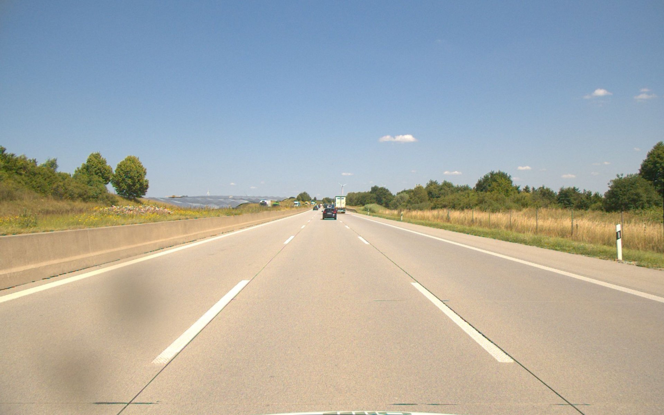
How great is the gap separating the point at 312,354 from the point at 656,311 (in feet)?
18.9

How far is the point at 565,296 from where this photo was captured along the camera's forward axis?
32.3 ft

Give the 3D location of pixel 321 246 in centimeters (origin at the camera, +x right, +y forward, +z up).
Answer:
(-62, 2218, -159)

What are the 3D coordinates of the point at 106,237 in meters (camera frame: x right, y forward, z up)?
(-6.28, 15.19, -0.86)

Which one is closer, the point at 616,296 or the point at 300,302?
the point at 300,302

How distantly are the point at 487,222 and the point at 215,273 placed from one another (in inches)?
1406

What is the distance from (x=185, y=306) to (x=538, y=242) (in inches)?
769

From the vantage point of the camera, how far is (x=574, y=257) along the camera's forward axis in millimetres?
18282

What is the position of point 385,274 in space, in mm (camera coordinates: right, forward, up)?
(1124, 13056, -1556)

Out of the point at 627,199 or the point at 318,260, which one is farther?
the point at 627,199

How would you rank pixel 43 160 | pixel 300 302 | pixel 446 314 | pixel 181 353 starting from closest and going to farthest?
pixel 181 353
pixel 446 314
pixel 300 302
pixel 43 160

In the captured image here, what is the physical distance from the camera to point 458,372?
17.4 ft

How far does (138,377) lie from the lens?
199 inches

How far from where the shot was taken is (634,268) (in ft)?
48.0

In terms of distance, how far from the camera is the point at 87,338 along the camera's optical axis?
651 centimetres

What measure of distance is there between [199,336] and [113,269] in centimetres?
779

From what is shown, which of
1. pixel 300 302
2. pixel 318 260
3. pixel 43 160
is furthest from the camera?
pixel 43 160

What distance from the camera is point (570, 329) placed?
7168mm

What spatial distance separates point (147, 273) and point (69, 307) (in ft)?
14.4

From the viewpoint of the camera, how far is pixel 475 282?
11.7m

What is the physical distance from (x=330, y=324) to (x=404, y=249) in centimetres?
1314

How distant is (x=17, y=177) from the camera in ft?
211
